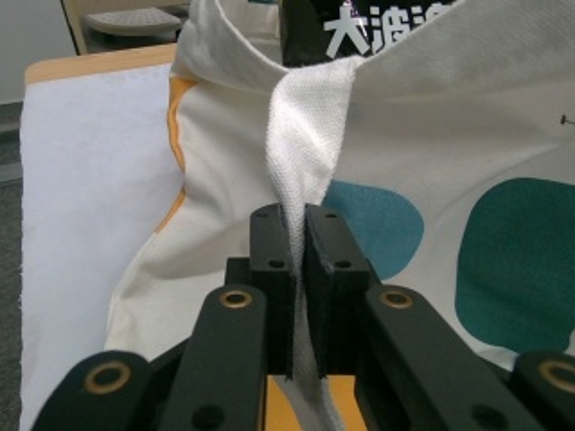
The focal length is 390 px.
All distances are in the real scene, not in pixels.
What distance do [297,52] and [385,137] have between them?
69mm

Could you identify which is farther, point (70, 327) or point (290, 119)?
point (70, 327)

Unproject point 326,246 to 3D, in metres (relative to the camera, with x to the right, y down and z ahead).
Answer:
(0.008, 0.007, 0.085)

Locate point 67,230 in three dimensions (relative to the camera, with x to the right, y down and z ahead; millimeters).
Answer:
(-143, 10, 241)

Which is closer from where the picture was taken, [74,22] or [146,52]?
[146,52]

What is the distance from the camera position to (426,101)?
147 millimetres

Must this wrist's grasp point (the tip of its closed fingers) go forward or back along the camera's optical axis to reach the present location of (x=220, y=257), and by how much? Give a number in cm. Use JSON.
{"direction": "forward", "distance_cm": 9.5}

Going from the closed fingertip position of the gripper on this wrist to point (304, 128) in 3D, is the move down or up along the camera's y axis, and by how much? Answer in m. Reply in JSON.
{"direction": "up", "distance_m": 0.033}

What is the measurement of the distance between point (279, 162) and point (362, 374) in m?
0.06

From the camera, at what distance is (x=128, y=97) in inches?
14.04

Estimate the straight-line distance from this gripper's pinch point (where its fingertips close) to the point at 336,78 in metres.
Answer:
0.05

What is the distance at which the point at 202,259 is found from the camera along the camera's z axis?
0.683 ft

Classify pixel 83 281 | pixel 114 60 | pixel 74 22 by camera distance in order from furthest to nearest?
1. pixel 74 22
2. pixel 114 60
3. pixel 83 281

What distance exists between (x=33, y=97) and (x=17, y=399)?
0.66 m

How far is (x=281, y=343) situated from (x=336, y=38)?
0.15 metres

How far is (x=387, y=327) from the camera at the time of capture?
0.210 feet

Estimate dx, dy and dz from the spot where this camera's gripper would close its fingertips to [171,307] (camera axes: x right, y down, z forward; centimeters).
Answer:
(-6.1, 4.1, 8.6)

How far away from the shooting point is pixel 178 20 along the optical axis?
5.864 feet

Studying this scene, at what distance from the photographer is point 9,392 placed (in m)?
0.72

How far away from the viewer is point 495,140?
160mm

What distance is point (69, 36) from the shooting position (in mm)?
1210

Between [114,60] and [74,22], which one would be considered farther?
[74,22]

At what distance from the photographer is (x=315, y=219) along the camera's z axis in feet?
0.32

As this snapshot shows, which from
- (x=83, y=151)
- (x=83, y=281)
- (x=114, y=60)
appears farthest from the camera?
(x=114, y=60)

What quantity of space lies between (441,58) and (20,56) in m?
1.46

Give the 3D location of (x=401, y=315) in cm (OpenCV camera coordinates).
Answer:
(1.9, 1.7, 6.7)

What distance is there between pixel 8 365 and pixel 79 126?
2.305ft
